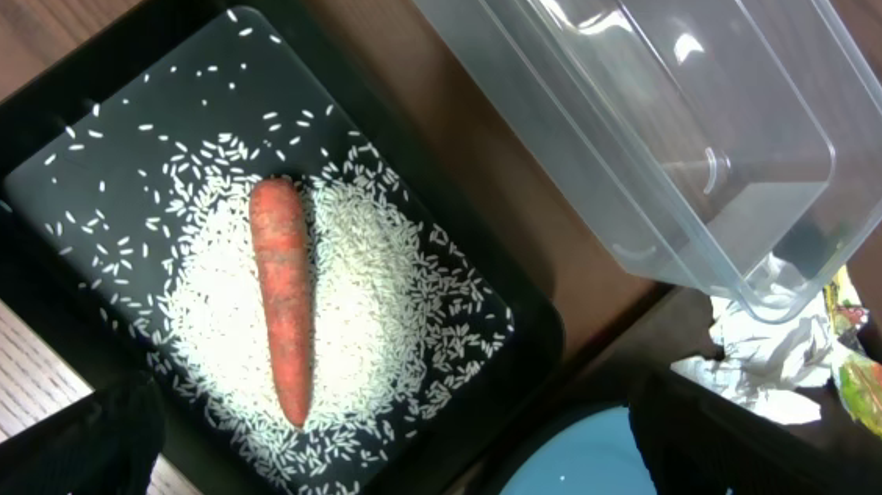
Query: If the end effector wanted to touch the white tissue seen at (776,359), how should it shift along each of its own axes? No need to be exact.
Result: It's 0.26 m to the right, 0.16 m down and 0.19 m forward in the gripper's frame.
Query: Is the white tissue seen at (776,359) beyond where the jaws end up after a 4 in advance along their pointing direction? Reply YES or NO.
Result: YES.
